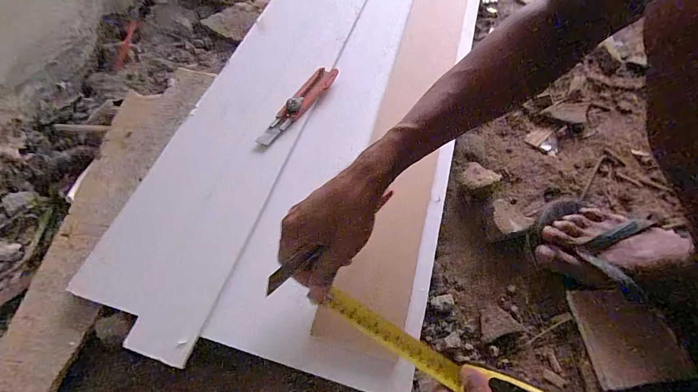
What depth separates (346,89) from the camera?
0.55 m

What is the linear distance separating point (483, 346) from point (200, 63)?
0.64 m

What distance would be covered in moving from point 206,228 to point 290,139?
0.17 m

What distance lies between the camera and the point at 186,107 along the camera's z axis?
537mm

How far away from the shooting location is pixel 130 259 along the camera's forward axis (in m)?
0.40

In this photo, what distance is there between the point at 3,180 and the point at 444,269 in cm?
62.3

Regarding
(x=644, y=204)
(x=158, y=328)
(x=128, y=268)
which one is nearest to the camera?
(x=158, y=328)

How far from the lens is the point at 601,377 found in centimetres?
36.9

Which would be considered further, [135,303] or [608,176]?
[608,176]

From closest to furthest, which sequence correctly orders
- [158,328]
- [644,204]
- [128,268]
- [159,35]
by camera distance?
[158,328]
[128,268]
[644,204]
[159,35]

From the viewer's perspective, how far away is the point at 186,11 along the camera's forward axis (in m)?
0.64

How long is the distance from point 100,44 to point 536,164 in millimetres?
754

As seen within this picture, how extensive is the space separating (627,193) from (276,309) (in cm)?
51.6

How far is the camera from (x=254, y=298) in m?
0.38

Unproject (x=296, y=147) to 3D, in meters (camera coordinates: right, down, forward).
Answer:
(-0.076, -0.071, 0.486)

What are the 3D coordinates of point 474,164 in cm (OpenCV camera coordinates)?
(18.3, -4.6, 48.8)

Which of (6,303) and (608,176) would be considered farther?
(608,176)

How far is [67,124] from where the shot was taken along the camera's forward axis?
1.763 feet

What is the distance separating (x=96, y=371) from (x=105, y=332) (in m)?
0.04

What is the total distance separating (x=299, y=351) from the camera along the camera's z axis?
1.145 ft

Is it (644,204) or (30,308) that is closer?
(30,308)

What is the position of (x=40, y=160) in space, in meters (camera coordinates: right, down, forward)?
(-0.466, -0.053, 0.510)

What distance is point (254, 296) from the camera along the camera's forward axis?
384 mm
